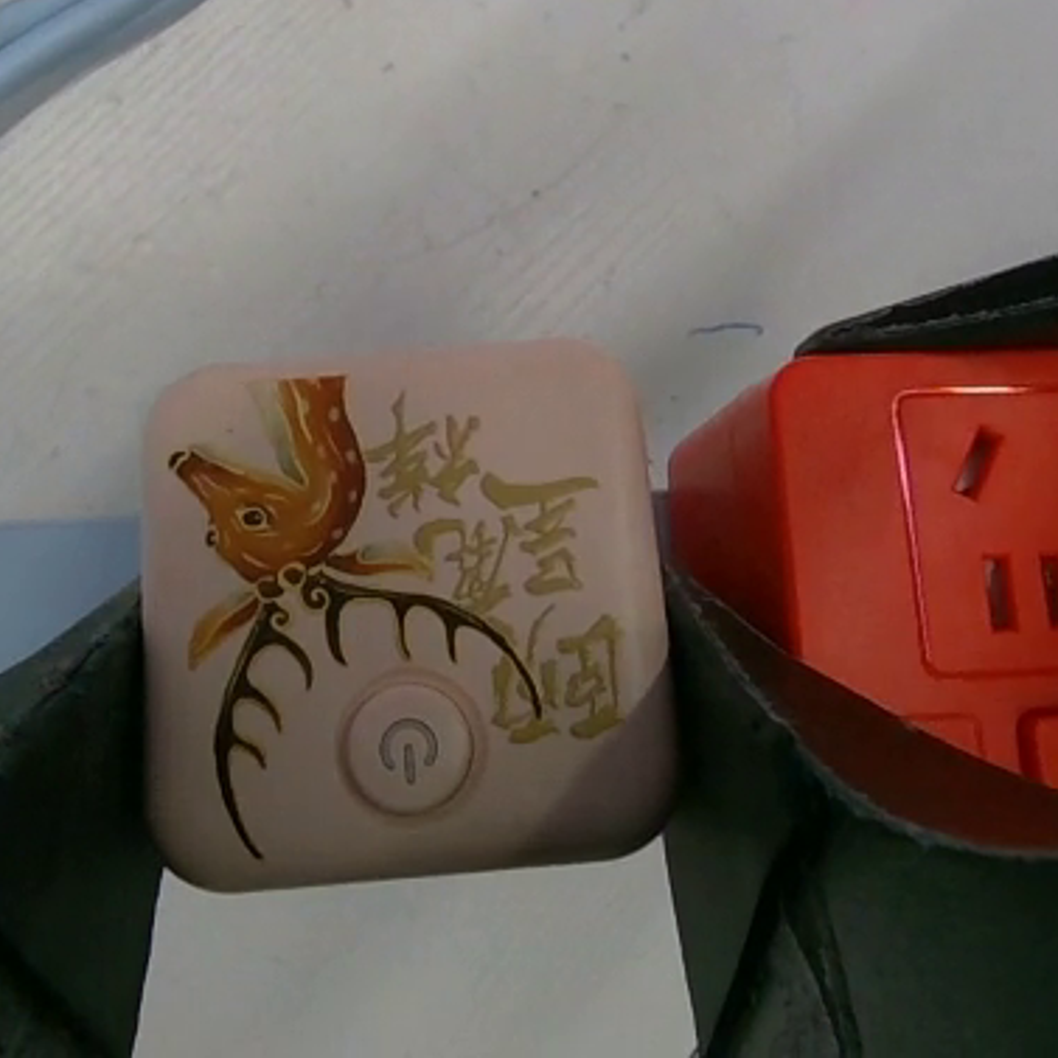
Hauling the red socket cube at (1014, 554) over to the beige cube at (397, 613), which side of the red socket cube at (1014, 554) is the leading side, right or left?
left

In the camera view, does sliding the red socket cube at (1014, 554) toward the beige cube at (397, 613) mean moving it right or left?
left

